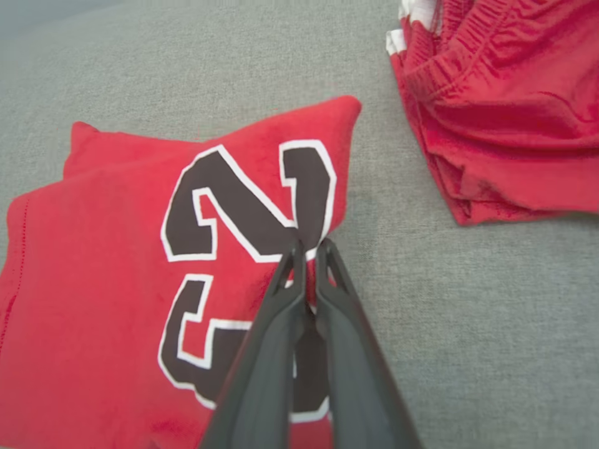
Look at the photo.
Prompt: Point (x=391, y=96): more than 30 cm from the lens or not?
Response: Nope

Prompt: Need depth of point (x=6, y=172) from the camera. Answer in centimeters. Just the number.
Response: 24.0

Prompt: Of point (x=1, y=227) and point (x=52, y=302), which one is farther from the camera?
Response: point (x=1, y=227)

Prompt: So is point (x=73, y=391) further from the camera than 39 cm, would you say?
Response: Nope

